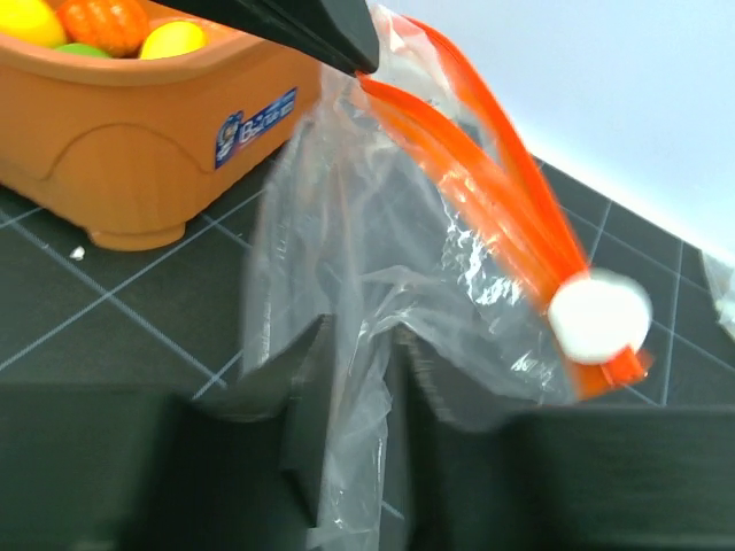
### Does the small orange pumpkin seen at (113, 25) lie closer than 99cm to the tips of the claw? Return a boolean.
True

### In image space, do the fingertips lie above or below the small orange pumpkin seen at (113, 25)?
Below

